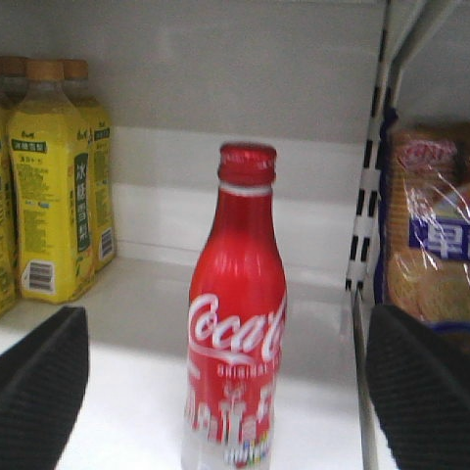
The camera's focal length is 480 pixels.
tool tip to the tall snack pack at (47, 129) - 13.4 inches
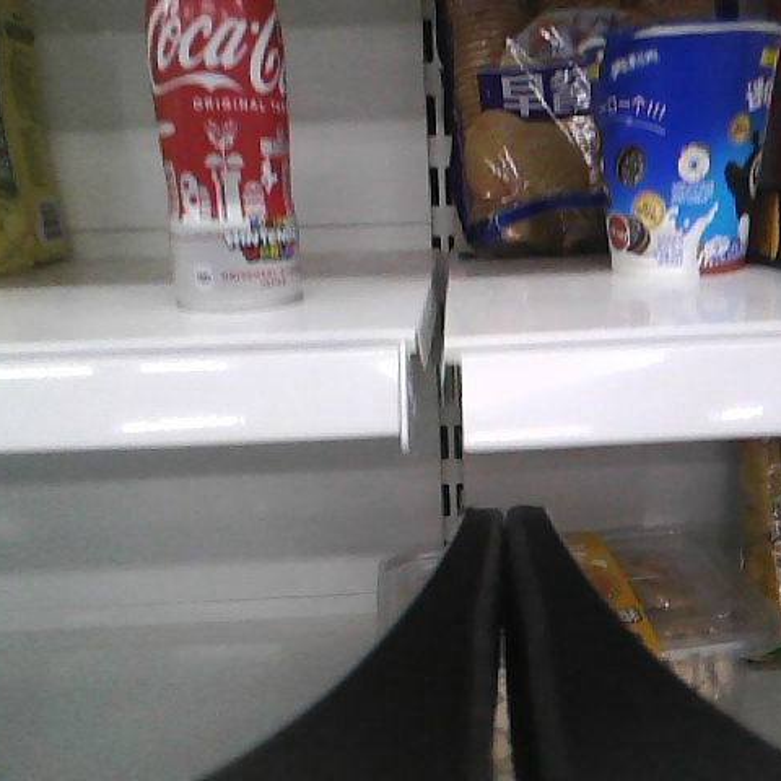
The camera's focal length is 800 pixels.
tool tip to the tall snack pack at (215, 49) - 10.1 inches
